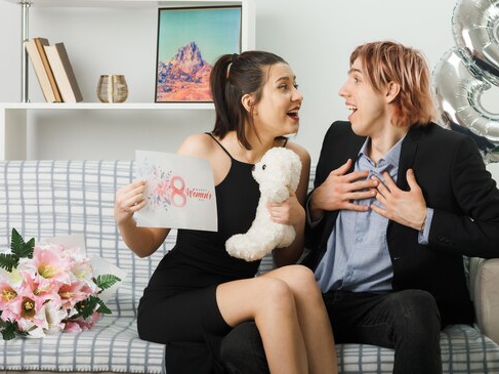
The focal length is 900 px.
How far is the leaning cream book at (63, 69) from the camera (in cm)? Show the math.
Opposite edges: (53, 44), (74, 103)
Actual size ≈ 22.5 cm
Size in pixels = √((74 - 53)² + (103 - 44)²) = 63 px
Depth = focal length · actual size / size in pixels = 900 · 22.5 / 63 = 321.4 cm
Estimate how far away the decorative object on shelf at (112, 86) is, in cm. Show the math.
Opposite edges: (96, 88), (128, 88)
Actual size ≈ 11.3 cm
Size in pixels = 128 - 96 = 32 px
Depth = focal length · actual size / size in pixels = 900 · 11.3 / 32 = 317.8 cm
